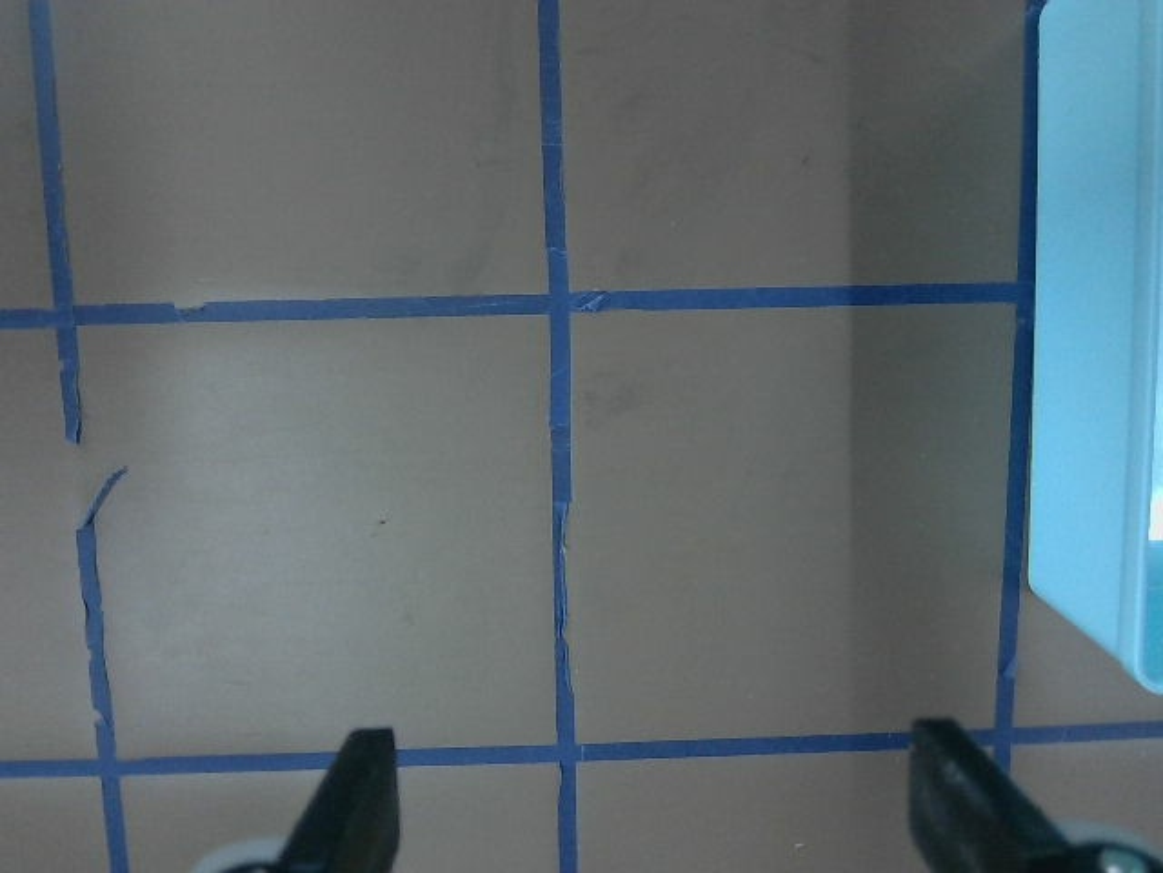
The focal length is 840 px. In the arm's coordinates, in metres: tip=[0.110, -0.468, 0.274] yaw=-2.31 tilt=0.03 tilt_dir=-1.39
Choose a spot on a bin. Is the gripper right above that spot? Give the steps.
Bin: pixel (1089, 362)
Where the gripper would land: (601, 509)
Error right in the image ≈ 0.221 m
Error up in the image ≈ 0.072 m
Image right, in the arm's axes = (cos(yaw), sin(yaw)) = (cos(-2.31), sin(-2.31)) = (-0.674, -0.739)
Image up, in the arm's axes = (-sin(yaw), cos(yaw)) = (0.739, -0.674)
Move = error right * image right + error up * image up = 0.221 * (-0.674, -0.739) + 0.072 * (0.739, -0.674) = (-0.096, -0.212) m
Goal = tip + move = (0.110, -0.468) + (-0.096, -0.212) = (0.014, -0.680) m
Distance to move = sqrt((-0.096)^2 + (-0.212)^2) = 0.233 m
Lined up (within 0.02 m)? 0.233 >= 0.02, so no
